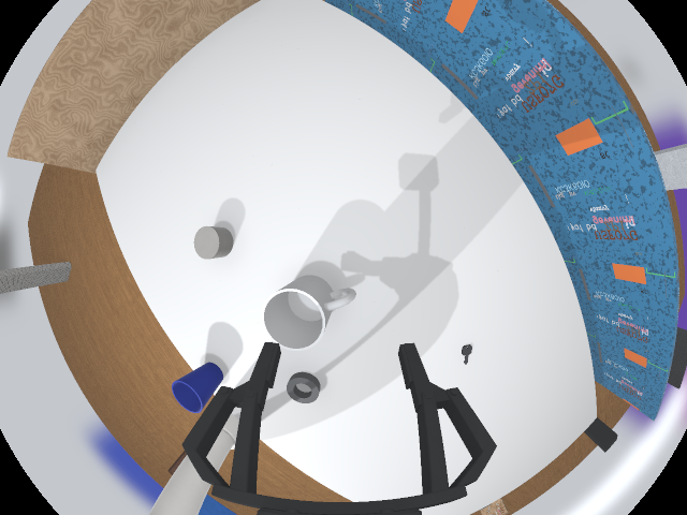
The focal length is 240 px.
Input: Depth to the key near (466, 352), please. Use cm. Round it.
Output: 35 cm or so.
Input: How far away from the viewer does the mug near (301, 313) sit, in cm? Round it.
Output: Maybe 36 cm.
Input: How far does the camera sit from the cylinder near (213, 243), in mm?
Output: The camera is 320 mm from the cylinder near (213, 243).
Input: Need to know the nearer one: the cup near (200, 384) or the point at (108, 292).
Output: It's the cup near (200, 384).
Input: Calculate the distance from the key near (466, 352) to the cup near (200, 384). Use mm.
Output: My estimate is 452 mm.
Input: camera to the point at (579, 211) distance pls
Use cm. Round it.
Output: The depth is 32 cm.
